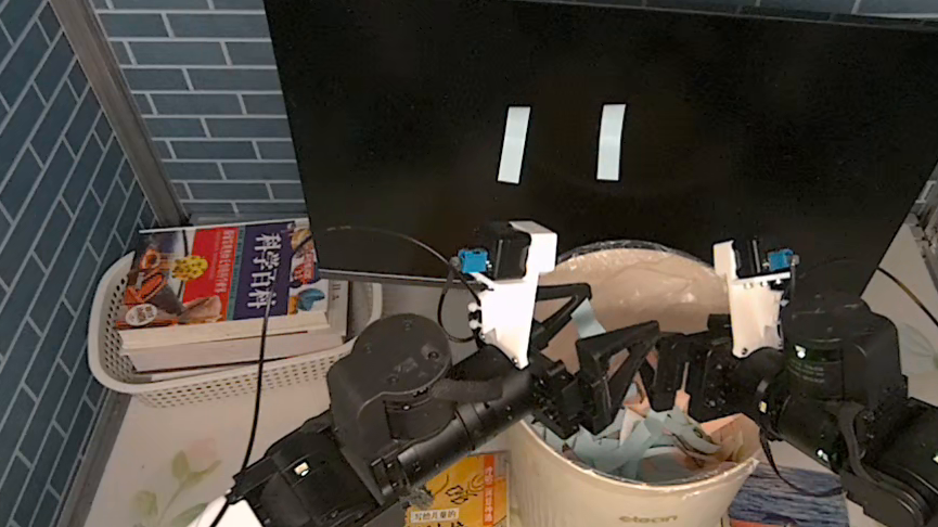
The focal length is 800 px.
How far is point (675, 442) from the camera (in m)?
0.844
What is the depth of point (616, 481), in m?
0.633
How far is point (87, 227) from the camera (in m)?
1.034
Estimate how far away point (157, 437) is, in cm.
99.3
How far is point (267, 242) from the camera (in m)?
1.044
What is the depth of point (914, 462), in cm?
49.4
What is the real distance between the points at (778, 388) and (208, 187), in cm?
94.3
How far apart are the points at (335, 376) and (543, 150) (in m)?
0.367
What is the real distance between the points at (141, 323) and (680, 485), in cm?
66.9
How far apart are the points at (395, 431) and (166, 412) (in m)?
0.650
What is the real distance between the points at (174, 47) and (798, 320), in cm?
87.5
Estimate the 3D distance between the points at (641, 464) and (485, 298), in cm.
37.4
